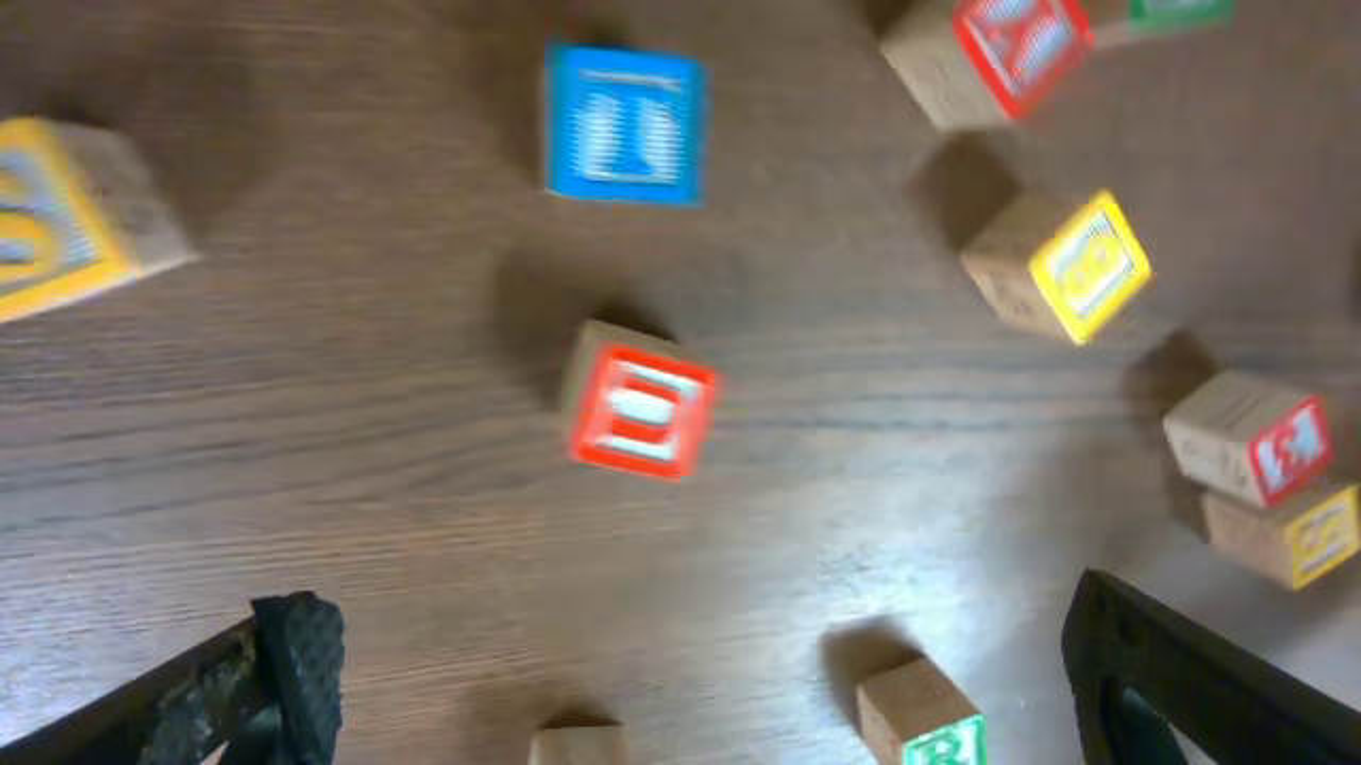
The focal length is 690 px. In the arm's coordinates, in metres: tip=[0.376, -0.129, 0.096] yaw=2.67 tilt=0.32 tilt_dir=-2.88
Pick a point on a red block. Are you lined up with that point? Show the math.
Red block: pixel (636, 411)
Spot straight below the gripper: (602, 449)
Offset right in the image ≈ 0.008 m
Offset up in the image ≈ 0.009 m
Image right, in the arm's axes = (cos(yaw), sin(yaw)) = (cos(2.67), sin(2.67)) = (-0.891, 0.454)
Image up, in the arm's axes = (-sin(yaw), cos(yaw)) = (-0.454, -0.891)
Move = offset right × image right + offset up × image up = 0.008 × (-0.891, 0.454) + 0.009 × (-0.454, -0.891) = (-0.011, -0.004) m
Target = tip + move = (0.376, -0.129) + (-0.011, -0.004) = (0.365, -0.133) m
Distance to move = √((-0.011)² + (-0.004)²) = 0.012 m
Lined up (within 0.02 m)? 0.012 < 0.02, so yes
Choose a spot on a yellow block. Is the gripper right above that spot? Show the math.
Yellow block: pixel (1057, 268)
Spot straight below the gripper: (602, 449)
Offset right in the image ≈ 0.124 m
Offset up in the image ≈ 0.042 m
Image right, in the arm's axes = (cos(yaw), sin(yaw)) = (cos(2.67), sin(2.67)) = (-0.891, 0.454)
Image up, in the arm's axes = (-sin(yaw), cos(yaw)) = (-0.454, -0.891)
Move = offset right × image right + offset up × image up = 0.124 × (-0.891, 0.454) + 0.042 × (-0.454, -0.891) = (-0.130, 0.019) m
Target = tip + move = (0.376, -0.129) + (-0.130, 0.019) = (0.246, -0.110) m
Distance to move = √((-0.130)² + 0.019²) = 0.131 m
Lined up (within 0.02 m)? 0.131 ≥ 0.02, so no
